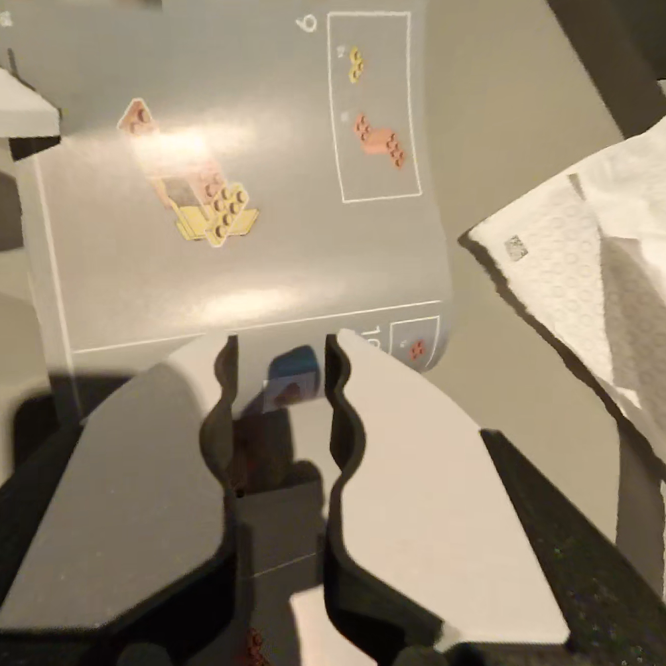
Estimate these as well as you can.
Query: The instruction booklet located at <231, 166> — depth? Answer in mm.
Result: Around 159 millimeters.
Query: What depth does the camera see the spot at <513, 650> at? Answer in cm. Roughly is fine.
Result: Around 6 centimeters.
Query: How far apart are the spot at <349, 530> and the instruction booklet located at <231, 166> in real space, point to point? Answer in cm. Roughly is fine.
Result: Around 12 centimeters.
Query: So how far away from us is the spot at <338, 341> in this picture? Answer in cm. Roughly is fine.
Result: Around 12 centimeters.
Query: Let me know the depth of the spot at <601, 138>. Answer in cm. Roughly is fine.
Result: Around 33 centimeters.
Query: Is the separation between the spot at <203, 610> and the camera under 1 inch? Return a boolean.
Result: False
